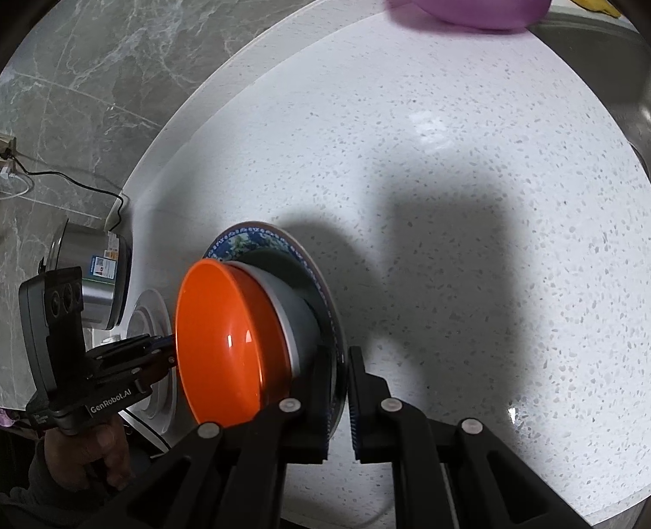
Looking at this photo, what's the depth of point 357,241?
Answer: 18.6 centimetres.
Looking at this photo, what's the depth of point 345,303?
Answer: 18.1 centimetres.
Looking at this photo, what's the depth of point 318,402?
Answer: 8.1 centimetres.
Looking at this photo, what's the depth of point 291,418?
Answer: 7.0 centimetres.
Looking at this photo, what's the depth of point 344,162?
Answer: 20.9 centimetres.
